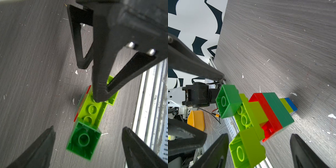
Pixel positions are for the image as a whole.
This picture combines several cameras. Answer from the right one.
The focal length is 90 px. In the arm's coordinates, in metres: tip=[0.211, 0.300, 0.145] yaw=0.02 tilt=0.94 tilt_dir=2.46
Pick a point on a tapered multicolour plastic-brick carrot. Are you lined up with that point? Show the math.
Tapered multicolour plastic-brick carrot: at (274, 110)
Going straight down, the gripper lands at: (309, 117)
Error right in the image ≈ -0.025 m
Error up in the image ≈ 0.016 m
Image right, in the arm's axes = (cos(yaw), sin(yaw)) = (cos(0.02), sin(0.02)) = (1.000, 0.020)
Image up, in the arm's axes = (-sin(yaw), cos(yaw)) = (-0.020, 1.000)
Move = error right × image right + error up × image up = -0.025 × (1.000, 0.020) + 0.016 × (-0.020, 1.000) = (-0.025, 0.015) m
Target = tip + move = (0.211, 0.300) + (-0.025, 0.015) = (0.186, 0.315) m
Length of the move = √((-0.025)² + 0.015²) = 0.029 m
Lined up (within 0.02 m)? 0.029 ≥ 0.02, so no
